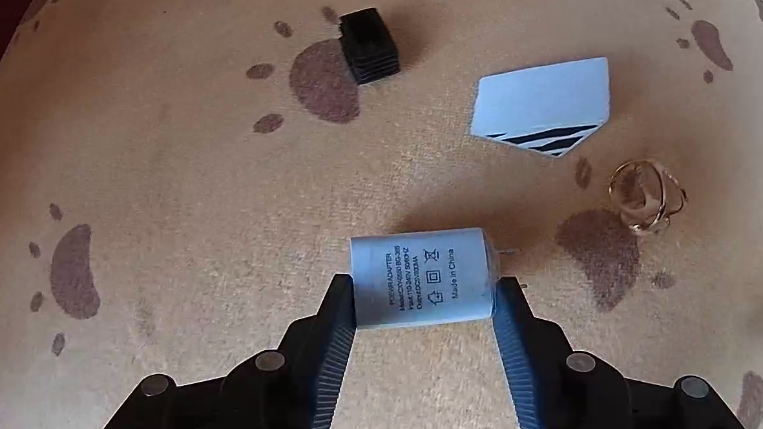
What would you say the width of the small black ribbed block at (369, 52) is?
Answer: ~0.020 meters
